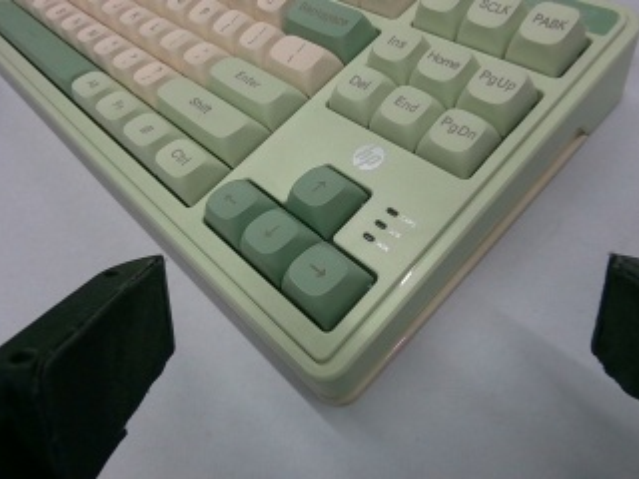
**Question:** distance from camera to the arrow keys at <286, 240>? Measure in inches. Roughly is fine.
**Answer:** 5

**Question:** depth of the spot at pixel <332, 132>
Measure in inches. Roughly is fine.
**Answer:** 6

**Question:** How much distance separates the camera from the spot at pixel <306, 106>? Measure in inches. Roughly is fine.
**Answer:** 6

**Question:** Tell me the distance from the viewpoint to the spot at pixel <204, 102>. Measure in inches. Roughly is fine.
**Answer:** 6

